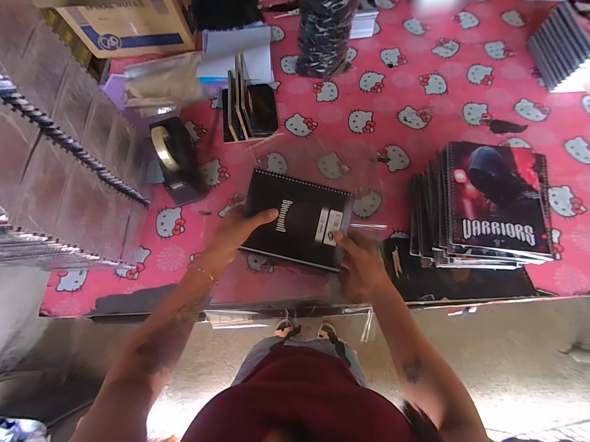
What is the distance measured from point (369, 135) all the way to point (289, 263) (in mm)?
424

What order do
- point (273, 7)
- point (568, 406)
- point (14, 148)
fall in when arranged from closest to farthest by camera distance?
point (14, 148) → point (273, 7) → point (568, 406)

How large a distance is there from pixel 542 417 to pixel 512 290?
1.34 metres

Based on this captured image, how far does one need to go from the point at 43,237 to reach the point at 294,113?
63.1 cm

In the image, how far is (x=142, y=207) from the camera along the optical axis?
63.5 cm

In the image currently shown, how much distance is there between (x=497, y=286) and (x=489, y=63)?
0.69 m

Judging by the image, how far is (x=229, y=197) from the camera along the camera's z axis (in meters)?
0.65

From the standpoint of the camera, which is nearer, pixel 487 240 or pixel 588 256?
pixel 487 240

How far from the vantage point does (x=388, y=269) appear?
0.57 m

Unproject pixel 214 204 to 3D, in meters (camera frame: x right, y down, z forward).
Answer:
(-0.209, -0.042, 0.645)

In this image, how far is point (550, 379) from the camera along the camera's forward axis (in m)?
1.31

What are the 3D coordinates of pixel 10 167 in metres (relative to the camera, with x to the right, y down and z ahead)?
(-0.391, -0.074, 0.343)

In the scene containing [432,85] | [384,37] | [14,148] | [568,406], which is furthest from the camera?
[568,406]

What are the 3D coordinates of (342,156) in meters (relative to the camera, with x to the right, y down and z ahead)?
(0.129, -0.175, 0.679)

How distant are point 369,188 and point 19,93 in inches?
26.06

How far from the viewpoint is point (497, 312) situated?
1365 mm

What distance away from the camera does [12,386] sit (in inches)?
44.52

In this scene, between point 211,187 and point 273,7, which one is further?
point 273,7

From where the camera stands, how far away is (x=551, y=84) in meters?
0.72

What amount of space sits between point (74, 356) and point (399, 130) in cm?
179.6

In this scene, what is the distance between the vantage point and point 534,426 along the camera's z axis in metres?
1.25

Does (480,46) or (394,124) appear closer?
(394,124)

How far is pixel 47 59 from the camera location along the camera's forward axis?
40.2 cm
